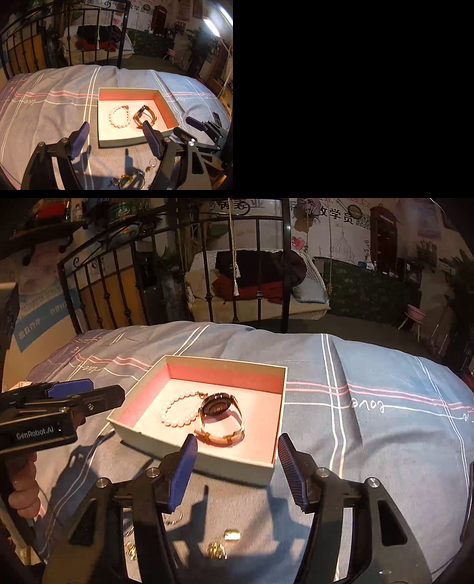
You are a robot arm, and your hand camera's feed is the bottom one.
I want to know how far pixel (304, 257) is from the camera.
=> Approx. 1.341 m
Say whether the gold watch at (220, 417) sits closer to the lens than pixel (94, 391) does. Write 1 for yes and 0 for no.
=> 0
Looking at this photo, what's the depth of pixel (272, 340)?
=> Approx. 0.393 m
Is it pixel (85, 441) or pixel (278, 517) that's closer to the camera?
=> Pixel (278, 517)
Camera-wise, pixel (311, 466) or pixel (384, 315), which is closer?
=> Pixel (311, 466)
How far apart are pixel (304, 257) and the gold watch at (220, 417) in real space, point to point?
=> Approx. 1.855 m
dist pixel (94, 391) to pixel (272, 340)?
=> Approx. 0.360 m
